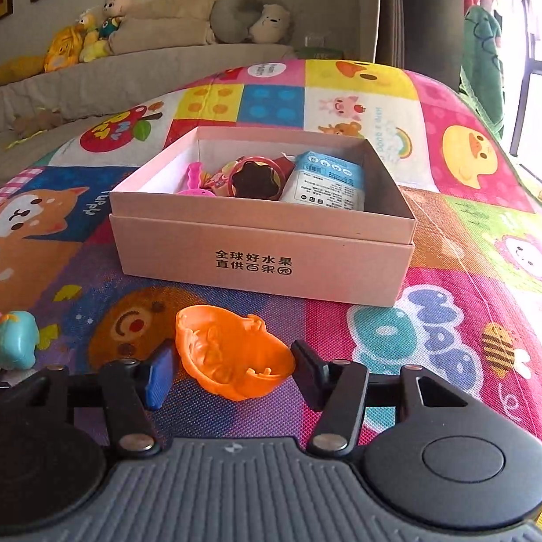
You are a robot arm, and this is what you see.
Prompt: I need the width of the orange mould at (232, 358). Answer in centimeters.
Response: The orange mould at (232, 358): about 3.2 centimeters.

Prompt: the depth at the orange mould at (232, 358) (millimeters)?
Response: Somewhere near 122 millimeters.

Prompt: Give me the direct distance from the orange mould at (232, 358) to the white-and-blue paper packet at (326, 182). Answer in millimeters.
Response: They're about 173 millimeters apart.

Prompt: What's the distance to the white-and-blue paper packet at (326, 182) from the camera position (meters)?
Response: I'd say 0.242 meters.

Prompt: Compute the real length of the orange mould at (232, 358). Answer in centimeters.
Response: around 4.5 centimeters

